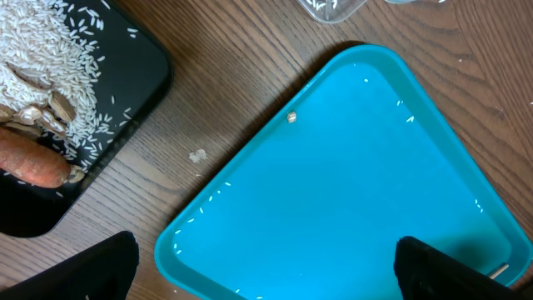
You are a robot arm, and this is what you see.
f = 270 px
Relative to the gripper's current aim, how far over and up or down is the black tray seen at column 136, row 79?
Left: 103 millimetres and up: 30 millimetres.

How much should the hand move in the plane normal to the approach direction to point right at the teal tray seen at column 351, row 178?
Right: 87 millimetres and down: 76 millimetres.

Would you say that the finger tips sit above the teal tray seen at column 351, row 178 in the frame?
No.

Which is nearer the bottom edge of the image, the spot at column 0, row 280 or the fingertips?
The spot at column 0, row 280.

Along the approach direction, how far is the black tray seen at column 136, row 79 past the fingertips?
144 millimetres.

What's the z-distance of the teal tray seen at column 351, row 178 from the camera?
279 millimetres.

